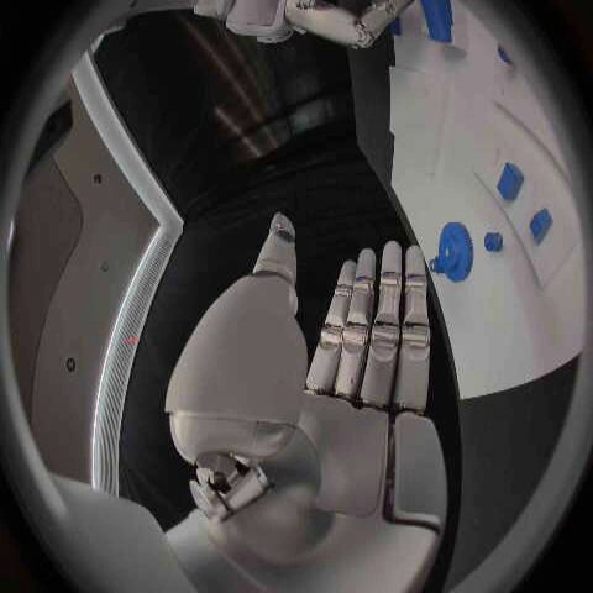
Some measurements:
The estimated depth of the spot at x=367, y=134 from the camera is 15.9 inches.
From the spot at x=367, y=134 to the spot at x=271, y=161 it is 39.2 inches.
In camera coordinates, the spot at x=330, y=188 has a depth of 42.2 inches.
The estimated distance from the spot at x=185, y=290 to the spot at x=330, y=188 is 48.4 inches.
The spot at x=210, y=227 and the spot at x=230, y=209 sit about 8.7 inches from each other.
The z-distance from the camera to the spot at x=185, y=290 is 43.4 inches.
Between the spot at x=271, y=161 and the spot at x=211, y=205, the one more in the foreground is the spot at x=271, y=161.
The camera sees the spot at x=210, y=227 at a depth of 52.0 inches.
